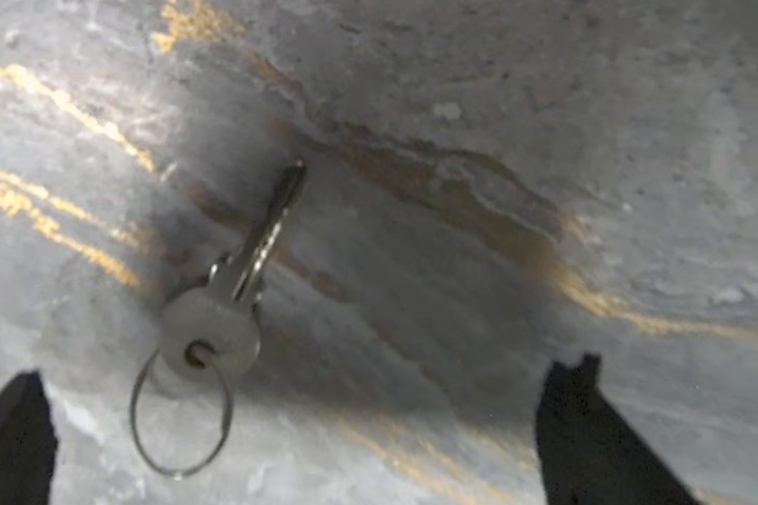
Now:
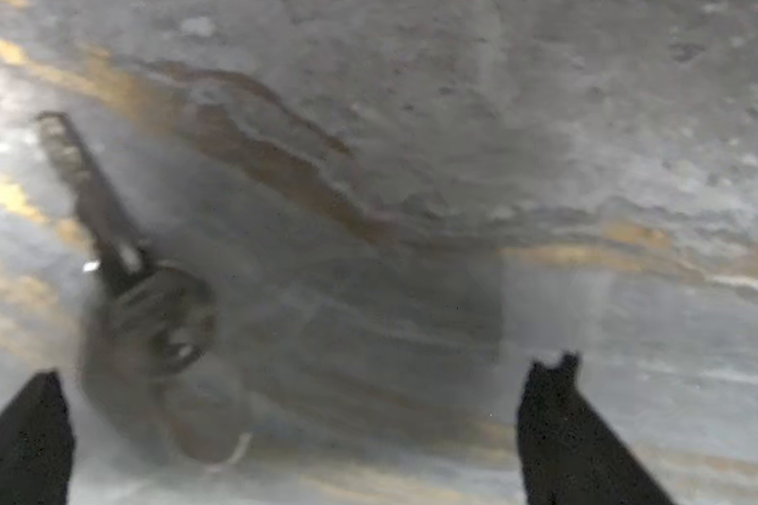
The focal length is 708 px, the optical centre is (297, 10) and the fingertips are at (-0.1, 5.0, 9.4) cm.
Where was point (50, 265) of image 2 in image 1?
[304, 312]
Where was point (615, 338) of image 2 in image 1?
out of view
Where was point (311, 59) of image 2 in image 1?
[548, 143]
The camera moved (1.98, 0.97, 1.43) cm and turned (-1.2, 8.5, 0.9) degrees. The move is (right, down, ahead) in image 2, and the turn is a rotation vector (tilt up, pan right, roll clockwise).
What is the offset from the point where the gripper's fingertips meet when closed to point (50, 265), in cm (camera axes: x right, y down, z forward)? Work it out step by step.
Same point in image 1: (304, 312)
Lens distortion: small
With the camera's turn undone = (304, 312) rotated by (1.2, -8.5, -0.9) degrees = (203, 298)
Shift in x = 203 - 50 = 153 px
Pixels from centre = 203 - 297 = -94 px
Depth = (focal length * move right - pixels from centre * move ahead) / shift = (708 * 1.98 - (-94) * 1.43) / 153 = (1401.84 - (-134.42)) / 153 = 1536.26 / 153 = 10.0 cm
Right of the camera ≈ -3.5 cm
Down from the camera ≈ 3.4 cm
Offset = (right, down, depth) - fingertips = (-3.5, 3.4, 10.0) - (-0.1, 5.0, 9.4) = (-3.4, -1.6, 0.6) cm
Between the fingers? maybe
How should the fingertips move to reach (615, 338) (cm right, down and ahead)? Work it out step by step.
Same point in image 1: out of view, so can't triangulate
Depth by eye ≈ 10.7 cm
Right of the camera ≈ 4.8 cm
Down from the camera ≈ 4.7 cm
Offset = (right, down, depth) - fingertips = (4.8, 4.7, 10.7) - (-0.1, 5.0, 9.4) = (4.9, -0.3, 1.3) cm
Between the fingers? maybe
